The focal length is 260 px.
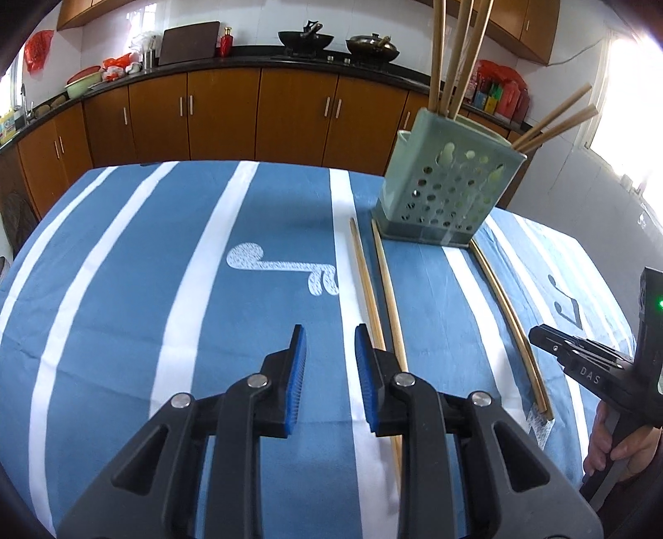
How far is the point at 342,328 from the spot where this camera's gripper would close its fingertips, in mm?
62

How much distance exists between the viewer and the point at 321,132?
48.26 inches

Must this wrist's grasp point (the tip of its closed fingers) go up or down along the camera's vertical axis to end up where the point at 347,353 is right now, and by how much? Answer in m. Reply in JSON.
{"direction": "down", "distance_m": 0.025}

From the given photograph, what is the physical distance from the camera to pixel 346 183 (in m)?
0.346

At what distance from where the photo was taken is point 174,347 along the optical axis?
0.151 meters

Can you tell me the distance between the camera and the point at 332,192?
1.055ft

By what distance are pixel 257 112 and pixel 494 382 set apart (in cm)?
138.7

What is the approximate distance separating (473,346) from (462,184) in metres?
0.159

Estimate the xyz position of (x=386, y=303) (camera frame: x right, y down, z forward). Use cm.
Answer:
(4.8, 2.8, 21.5)

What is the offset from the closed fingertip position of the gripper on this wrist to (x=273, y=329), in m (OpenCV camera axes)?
(-0.041, 0.008, 0.049)

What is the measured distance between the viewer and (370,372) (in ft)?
0.276

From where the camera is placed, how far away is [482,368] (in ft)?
0.601

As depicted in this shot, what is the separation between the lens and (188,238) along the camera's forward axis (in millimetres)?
223

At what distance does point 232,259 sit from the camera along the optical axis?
0.217 m

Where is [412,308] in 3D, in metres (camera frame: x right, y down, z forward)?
(0.072, 0.033, 0.217)

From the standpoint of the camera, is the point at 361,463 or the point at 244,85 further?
the point at 244,85

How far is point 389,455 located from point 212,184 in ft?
1.119

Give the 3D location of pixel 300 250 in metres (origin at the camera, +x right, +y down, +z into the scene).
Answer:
(-0.029, -0.020, 0.240)

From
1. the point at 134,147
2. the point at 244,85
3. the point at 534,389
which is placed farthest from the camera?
the point at 134,147

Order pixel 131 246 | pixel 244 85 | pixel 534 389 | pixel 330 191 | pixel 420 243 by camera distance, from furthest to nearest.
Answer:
pixel 244 85
pixel 330 191
pixel 420 243
pixel 131 246
pixel 534 389

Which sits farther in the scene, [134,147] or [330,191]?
[134,147]

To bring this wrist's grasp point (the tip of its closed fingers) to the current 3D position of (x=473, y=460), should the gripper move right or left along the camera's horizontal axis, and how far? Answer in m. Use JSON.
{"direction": "right", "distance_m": 0.040}

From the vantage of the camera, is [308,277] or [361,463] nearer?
[361,463]

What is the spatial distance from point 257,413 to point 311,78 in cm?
135.2

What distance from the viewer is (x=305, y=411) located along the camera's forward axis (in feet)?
0.470

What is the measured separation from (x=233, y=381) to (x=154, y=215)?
8.38 inches

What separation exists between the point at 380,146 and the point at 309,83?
0.542 metres
